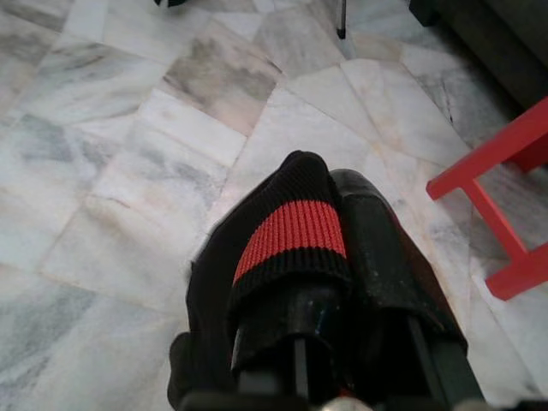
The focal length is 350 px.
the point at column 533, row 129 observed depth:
70 cm.
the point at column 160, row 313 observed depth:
71 cm.
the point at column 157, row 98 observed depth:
95 cm.
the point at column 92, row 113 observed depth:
90 cm.
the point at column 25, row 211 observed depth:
76 cm.
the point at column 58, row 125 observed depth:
87 cm.
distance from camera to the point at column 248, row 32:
115 cm.
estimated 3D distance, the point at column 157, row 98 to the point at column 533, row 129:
89 cm.
